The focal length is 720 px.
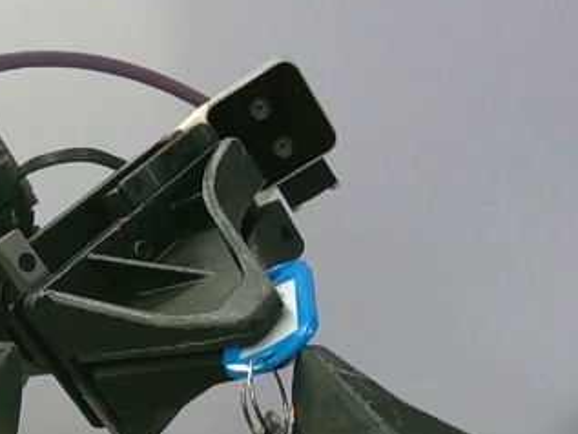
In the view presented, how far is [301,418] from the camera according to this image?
140 millimetres

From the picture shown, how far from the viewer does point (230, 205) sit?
0.238 meters

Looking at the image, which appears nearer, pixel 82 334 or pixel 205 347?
pixel 205 347

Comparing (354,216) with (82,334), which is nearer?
(82,334)

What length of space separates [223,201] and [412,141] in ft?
1.998

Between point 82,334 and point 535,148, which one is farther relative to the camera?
point 535,148

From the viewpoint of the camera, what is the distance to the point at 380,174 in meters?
0.810

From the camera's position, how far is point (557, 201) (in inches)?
33.50

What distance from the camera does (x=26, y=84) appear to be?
2.438 feet

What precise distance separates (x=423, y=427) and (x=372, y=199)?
2.336ft

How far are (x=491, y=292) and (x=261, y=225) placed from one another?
62.3 centimetres

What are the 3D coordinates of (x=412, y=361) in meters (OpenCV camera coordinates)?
(0.134, 0.160, 0.812)

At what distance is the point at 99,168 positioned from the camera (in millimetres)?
765

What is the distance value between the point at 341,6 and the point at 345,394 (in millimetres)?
741

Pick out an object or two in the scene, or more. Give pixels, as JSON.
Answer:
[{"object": "keyring", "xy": [283, 312]}]

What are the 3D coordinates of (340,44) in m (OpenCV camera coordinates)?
(0.052, -0.184, 0.805)

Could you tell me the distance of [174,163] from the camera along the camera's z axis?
0.255 m

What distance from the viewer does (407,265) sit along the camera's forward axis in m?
0.813
